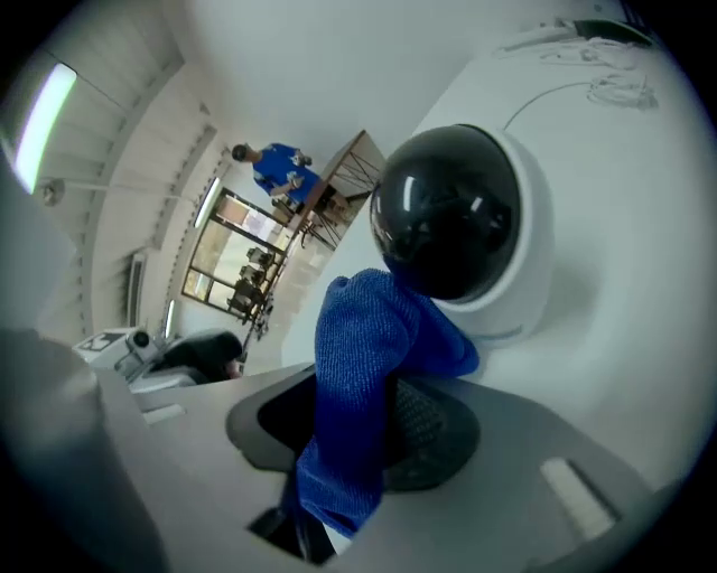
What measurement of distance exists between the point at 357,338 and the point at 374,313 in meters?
0.015

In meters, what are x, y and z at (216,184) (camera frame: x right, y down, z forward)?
(-3.169, -2.179, 2.838)

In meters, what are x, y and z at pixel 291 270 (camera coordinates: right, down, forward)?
(-1.425, -0.219, 3.542)

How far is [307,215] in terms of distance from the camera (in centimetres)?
112.0

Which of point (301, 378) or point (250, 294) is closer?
point (301, 378)

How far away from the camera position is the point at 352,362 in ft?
0.242

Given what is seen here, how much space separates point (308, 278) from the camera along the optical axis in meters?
2.589

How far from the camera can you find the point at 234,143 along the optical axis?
81.94 inches

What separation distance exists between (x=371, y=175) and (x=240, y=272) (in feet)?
15.008

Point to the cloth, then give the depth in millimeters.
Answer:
[360,369], 71 millimeters

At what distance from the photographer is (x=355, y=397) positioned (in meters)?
0.066

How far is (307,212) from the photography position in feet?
3.667

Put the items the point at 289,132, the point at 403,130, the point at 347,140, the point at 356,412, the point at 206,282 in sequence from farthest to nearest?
the point at 206,282
the point at 289,132
the point at 347,140
the point at 403,130
the point at 356,412

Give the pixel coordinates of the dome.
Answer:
(449, 213)

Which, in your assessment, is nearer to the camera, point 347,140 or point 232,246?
point 347,140

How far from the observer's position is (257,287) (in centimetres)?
408.2

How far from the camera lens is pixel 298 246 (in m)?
3.898

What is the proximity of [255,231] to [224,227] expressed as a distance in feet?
2.831

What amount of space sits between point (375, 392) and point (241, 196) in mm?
4801
